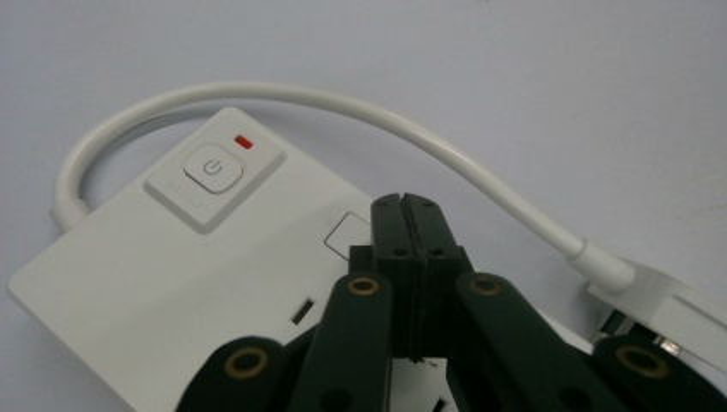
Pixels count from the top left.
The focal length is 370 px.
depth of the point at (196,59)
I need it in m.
0.178 metres
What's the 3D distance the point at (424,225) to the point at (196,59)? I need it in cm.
15.1 centimetres
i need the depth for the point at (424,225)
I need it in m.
0.089 metres
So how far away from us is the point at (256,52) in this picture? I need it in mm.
184 millimetres
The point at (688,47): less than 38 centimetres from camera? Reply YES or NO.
YES
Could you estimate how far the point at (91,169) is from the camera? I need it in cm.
14.7 centimetres
